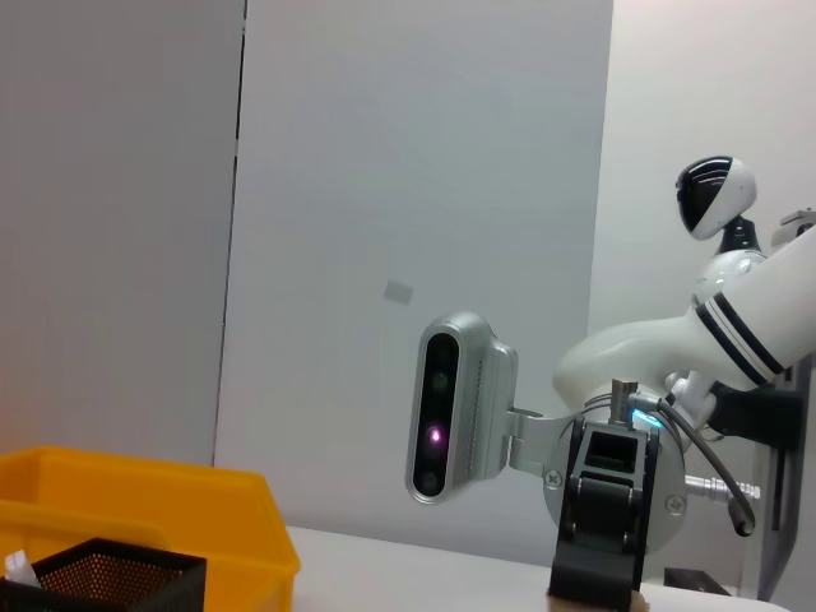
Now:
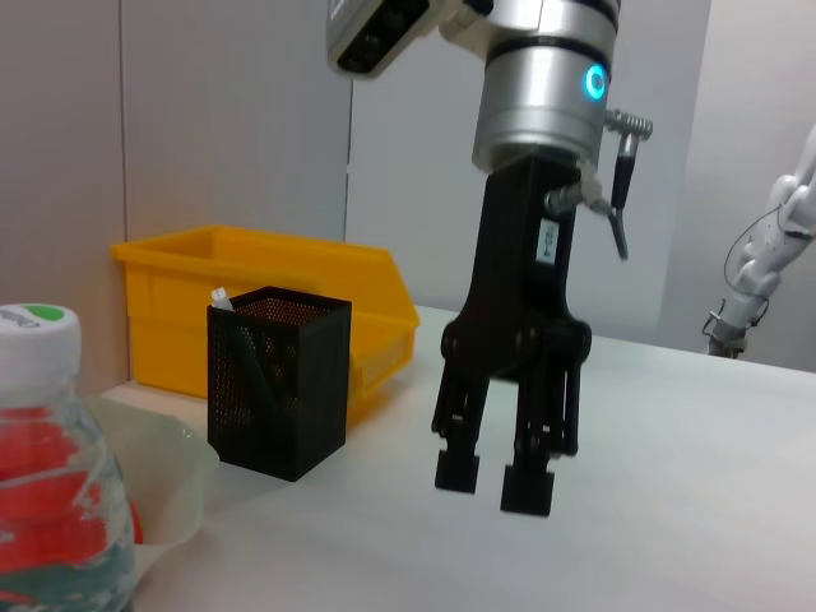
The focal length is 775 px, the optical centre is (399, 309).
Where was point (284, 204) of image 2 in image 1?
[142, 415]
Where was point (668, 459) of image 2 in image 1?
out of view
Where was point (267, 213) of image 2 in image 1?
[118, 427]
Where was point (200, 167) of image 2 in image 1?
[31, 376]
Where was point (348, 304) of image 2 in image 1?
[202, 561]
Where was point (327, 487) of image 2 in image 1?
out of view
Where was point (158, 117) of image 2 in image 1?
out of view
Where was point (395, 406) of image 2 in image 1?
out of view
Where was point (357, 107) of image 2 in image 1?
[235, 305]
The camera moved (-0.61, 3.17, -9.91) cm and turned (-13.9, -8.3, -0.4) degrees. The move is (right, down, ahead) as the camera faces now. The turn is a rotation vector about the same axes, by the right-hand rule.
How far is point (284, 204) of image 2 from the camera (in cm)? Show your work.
In image 1: (142, 415)
Lens distortion: small
With the camera's turn undone = (142, 415) rotated by (13.9, 8.3, 0.4) degrees = (263, 224)
Shift in x = 263 − 284 = -21 px
Pixels from centre = 263 − 399 = -136 px
Depth = (focal length × move right − pixels from centre × move ahead) / shift = (775 × (-0.61) − (-136) × (-9.91)) / (-21) = (-472.75 − 1347.76) / (-21) = -1820.51 / (-21) = 86.7 cm
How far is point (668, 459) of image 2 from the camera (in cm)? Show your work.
In image 1: out of view, so can't triangulate
Depth by eye ≈ 58.9 cm
